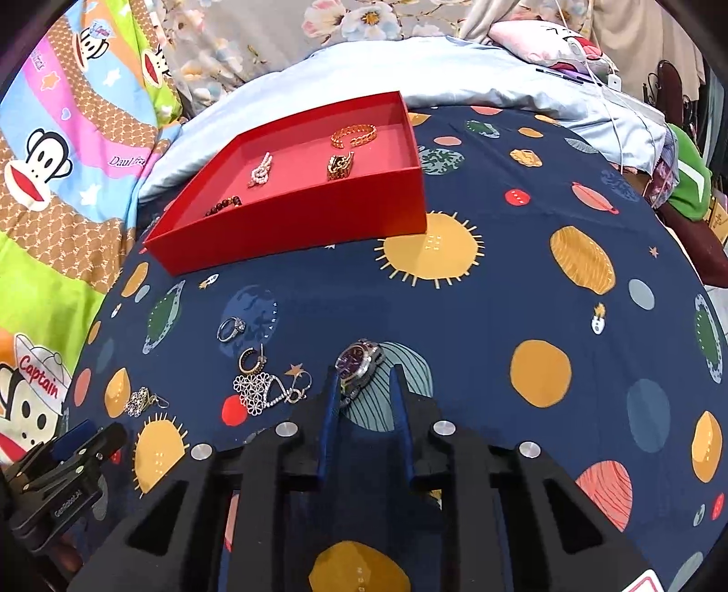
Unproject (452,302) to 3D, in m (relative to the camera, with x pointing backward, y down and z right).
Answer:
(-0.150, -0.002, 0.048)

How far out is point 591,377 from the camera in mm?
106

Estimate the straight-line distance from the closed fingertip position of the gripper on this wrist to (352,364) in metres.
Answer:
0.012

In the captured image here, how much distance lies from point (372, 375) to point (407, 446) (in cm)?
6.7

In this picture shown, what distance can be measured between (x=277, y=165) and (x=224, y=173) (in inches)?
2.90

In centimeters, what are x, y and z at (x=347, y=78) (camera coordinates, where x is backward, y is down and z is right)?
(-47.4, -50.8, -4.1)

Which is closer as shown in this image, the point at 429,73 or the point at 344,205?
the point at 344,205

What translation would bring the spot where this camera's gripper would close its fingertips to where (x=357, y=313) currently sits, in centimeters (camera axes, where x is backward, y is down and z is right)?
(-3.1, -3.2, -0.6)

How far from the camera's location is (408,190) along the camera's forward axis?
0.154 m

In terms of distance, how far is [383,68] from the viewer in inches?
19.99

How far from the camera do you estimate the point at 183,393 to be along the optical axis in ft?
0.512

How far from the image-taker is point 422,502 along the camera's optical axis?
9.8 centimetres

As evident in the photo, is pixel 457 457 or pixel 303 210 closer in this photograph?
pixel 457 457

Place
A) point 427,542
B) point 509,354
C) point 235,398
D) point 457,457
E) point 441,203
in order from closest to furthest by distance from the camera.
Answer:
point 457,457 → point 427,542 → point 509,354 → point 235,398 → point 441,203

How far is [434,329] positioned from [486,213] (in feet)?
0.334

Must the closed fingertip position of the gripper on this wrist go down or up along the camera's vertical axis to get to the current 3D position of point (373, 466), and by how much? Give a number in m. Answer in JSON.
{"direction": "down", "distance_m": 0.035}

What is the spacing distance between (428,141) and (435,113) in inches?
3.92

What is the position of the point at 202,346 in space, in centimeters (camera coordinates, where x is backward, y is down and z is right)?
(-17.5, 2.8, -11.6)

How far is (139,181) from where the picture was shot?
1.323 ft

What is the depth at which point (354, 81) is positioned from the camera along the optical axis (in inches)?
17.11

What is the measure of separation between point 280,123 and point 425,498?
1.390 ft

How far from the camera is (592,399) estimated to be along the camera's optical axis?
0.100m

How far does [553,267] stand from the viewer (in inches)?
5.75

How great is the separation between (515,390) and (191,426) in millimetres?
186

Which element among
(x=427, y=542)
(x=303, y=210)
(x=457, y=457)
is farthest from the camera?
(x=303, y=210)

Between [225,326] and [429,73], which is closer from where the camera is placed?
[225,326]

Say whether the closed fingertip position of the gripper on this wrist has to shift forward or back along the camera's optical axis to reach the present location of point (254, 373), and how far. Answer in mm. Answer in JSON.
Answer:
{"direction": "forward", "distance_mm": 23}
